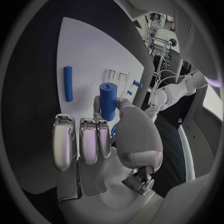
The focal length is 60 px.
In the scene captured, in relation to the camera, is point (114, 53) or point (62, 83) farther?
point (114, 53)

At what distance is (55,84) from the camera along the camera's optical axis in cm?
8.3

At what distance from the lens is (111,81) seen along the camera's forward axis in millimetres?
165

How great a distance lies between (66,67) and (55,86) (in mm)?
36

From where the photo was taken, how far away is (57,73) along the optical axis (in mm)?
76

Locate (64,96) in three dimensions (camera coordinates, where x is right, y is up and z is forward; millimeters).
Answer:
(-91, 25, 103)

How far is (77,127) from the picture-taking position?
158mm

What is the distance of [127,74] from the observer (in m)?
0.222

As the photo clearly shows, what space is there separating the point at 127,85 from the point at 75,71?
0.651ft

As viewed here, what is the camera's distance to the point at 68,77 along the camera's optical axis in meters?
0.083

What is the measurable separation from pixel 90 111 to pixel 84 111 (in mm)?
21

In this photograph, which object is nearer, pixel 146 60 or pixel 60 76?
pixel 60 76

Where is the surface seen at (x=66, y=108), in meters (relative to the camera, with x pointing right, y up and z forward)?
(-0.096, 0.006, 0.116)

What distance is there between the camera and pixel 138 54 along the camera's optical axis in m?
0.224

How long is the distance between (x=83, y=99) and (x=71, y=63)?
0.234 feet

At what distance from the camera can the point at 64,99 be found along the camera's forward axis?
0.105 metres

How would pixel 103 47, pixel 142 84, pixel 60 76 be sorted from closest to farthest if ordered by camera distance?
pixel 60 76 → pixel 103 47 → pixel 142 84

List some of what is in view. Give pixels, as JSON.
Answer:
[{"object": "blue cylinder", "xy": [107, 100]}]
